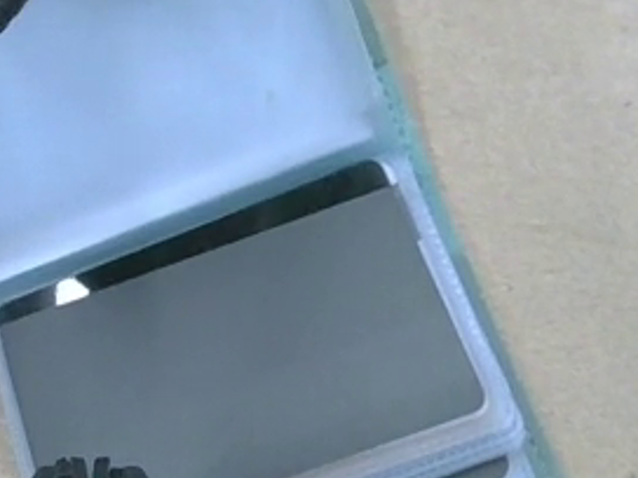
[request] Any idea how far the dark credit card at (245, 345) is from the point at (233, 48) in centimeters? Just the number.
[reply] 6.1
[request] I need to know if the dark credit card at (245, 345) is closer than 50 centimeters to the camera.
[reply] yep
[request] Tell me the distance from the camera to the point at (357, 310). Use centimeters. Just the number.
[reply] 20.2
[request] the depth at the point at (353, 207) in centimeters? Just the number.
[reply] 20.8
